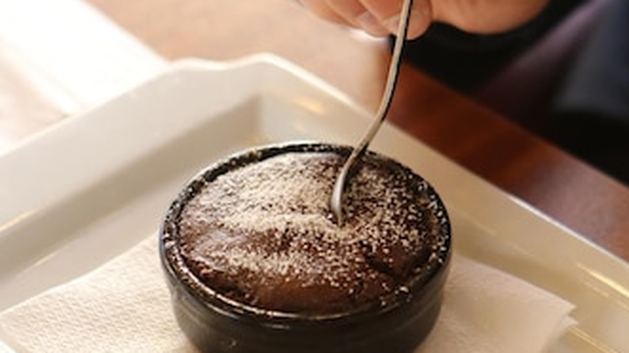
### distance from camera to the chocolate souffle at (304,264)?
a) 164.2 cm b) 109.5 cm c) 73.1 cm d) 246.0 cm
c) 73.1 cm

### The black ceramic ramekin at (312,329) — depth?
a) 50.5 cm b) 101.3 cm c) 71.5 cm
c) 71.5 cm

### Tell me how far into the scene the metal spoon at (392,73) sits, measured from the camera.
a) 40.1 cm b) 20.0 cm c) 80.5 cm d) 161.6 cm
c) 80.5 cm

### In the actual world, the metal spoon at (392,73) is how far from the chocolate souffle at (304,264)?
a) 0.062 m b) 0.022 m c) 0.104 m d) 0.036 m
c) 0.104 m

